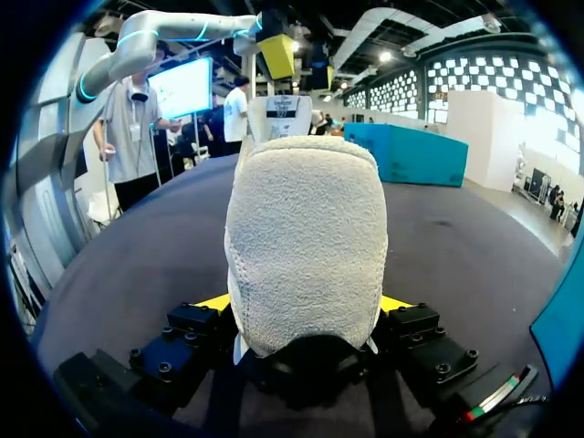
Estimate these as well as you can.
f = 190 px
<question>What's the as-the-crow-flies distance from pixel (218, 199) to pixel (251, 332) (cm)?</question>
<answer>Around 32.2 cm, point to point.</answer>
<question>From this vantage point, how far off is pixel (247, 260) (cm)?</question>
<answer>It's 6.9 cm away.</answer>
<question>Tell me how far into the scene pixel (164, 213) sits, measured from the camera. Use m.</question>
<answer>About 0.297 m.</answer>
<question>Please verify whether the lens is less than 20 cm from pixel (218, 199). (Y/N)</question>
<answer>N</answer>
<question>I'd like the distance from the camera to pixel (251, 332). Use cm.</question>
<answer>Estimated at 6.8 cm.</answer>
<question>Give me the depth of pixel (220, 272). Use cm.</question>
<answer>Roughly 17.1 cm.</answer>
